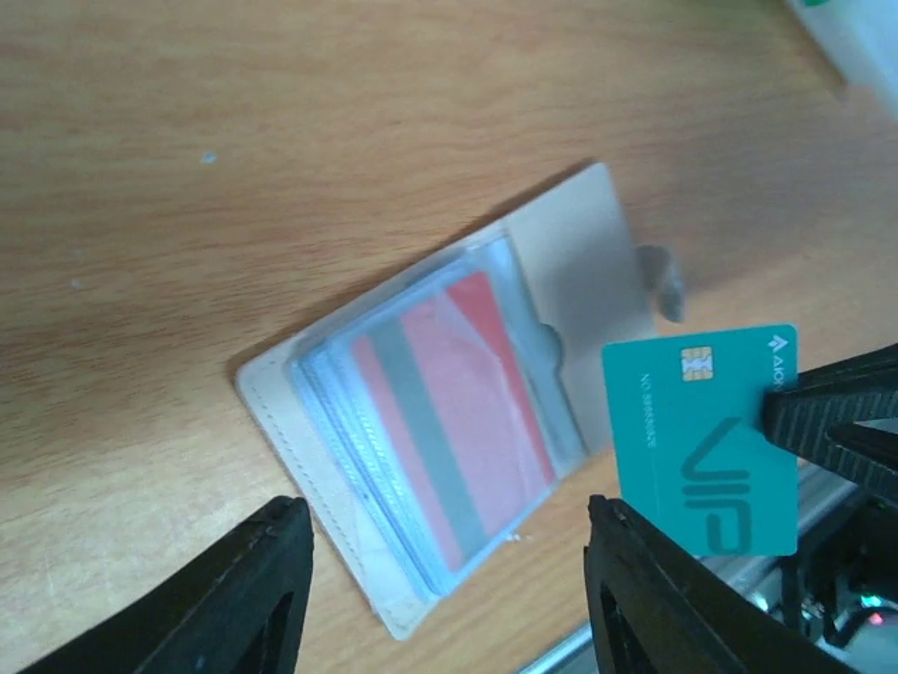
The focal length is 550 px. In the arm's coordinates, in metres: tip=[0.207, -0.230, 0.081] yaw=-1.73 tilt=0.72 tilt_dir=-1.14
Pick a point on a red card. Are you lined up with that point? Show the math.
Red card: at (449, 409)
Where the gripper would land if it went straight down: (295, 433)
Offset right in the picture ≈ 0.047 m
Offset up in the picture ≈ 0.003 m
Picture right, in the arm's axes = (cos(yaw), sin(yaw)) = (cos(-1.73), sin(-1.73)) = (-0.159, -0.987)
Picture up, in the arm's axes = (-sin(yaw), cos(yaw)) = (0.987, -0.159)
Move = offset right * picture right + offset up * picture up = 0.047 * (-0.159, -0.987) + 0.003 * (0.987, -0.159) = (-0.005, -0.047) m
New position = tip + move = (0.207, -0.230) + (-0.005, -0.047) = (0.202, -0.277) m
Distance to move = sqrt((-0.005)^2 + (-0.047)^2) = 0.047 m
Lined up (within 0.02 m)? 0.047 >= 0.02, so no
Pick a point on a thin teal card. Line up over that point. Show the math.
Thin teal card: at (702, 435)
Where the gripper would land if it went straight down: (295, 433)
Offset right in the picture ≈ 0.108 m
Offset up in the picture ≈ -0.004 m
Picture right, in the arm's axes = (cos(yaw), sin(yaw)) = (cos(-1.73), sin(-1.73)) = (-0.159, -0.987)
Picture up, in the arm's axes = (-sin(yaw), cos(yaw)) = (0.987, -0.159)
Move = offset right * picture right + offset up * picture up = 0.108 * (-0.159, -0.987) + (-0.004) * (0.987, -0.159) = (-0.021, -0.106) m
New position = tip + move = (0.207, -0.230) + (-0.021, -0.106) = (0.186, -0.336) m
Distance to move = sqrt((-0.021)^2 + (-0.106)^2) = 0.108 m
Already lined up (within 0.02 m)? 0.108 >= 0.02, so no
